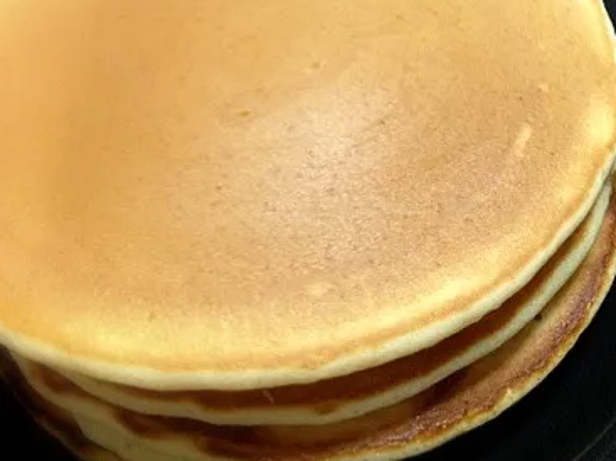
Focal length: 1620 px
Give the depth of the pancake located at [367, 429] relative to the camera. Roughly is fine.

14 inches.

